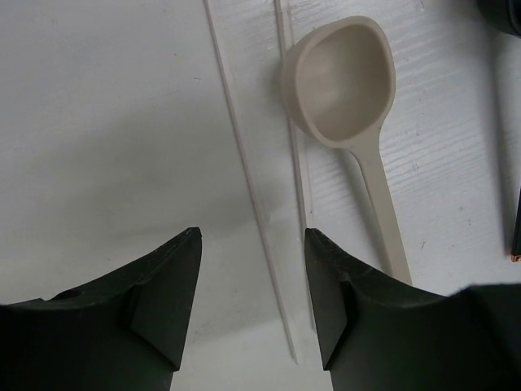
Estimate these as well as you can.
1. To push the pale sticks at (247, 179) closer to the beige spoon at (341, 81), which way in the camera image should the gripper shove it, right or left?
right
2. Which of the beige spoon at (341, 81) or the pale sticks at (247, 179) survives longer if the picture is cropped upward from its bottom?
the beige spoon
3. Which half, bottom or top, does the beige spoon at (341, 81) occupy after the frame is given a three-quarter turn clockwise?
top
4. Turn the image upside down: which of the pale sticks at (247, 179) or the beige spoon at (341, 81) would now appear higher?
the pale sticks
